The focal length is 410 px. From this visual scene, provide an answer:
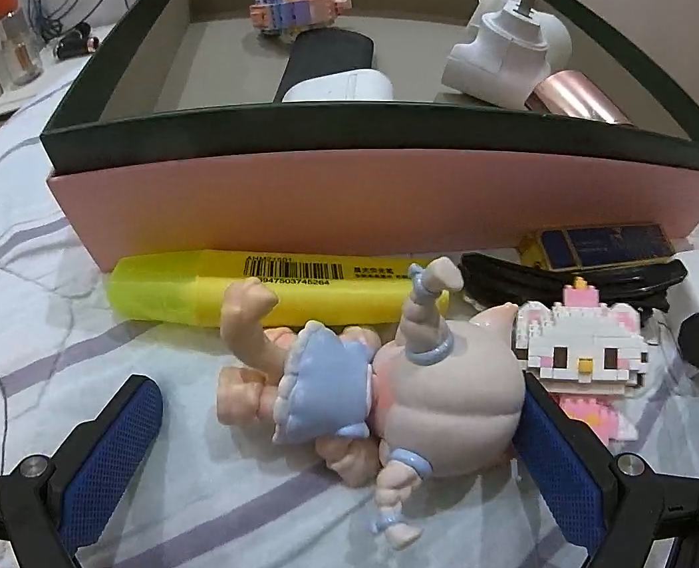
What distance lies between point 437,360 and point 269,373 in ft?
0.125

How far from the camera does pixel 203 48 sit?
21.2cm

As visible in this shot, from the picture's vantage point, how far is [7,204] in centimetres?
13.4

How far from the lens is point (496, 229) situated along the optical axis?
5.37 inches

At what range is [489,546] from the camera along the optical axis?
9.1cm

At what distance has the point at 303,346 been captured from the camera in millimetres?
94

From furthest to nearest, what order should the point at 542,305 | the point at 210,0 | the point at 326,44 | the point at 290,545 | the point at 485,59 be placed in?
the point at 210,0 > the point at 326,44 > the point at 485,59 > the point at 542,305 > the point at 290,545

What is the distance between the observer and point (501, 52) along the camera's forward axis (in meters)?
0.168

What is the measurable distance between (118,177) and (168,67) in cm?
13.3

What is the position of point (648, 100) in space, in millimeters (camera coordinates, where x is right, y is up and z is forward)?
(179, 104, 175)

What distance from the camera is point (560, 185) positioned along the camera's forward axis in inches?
4.84

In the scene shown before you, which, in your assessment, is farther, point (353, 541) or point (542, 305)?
point (542, 305)

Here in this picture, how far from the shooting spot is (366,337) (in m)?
0.111

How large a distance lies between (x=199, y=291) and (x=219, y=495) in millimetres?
57

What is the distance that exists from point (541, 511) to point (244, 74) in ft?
0.765

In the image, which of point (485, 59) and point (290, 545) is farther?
point (485, 59)

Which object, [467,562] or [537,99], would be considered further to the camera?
[537,99]

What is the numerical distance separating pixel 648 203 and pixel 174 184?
17.9cm

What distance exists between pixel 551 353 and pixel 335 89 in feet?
0.357

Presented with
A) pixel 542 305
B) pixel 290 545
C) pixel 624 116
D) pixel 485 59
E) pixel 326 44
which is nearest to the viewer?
pixel 290 545

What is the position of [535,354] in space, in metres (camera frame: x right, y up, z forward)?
(0.050, -0.019, 0.102)

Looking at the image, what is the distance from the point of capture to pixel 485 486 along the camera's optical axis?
101mm

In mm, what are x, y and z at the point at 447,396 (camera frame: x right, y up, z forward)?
(21, -24, 83)
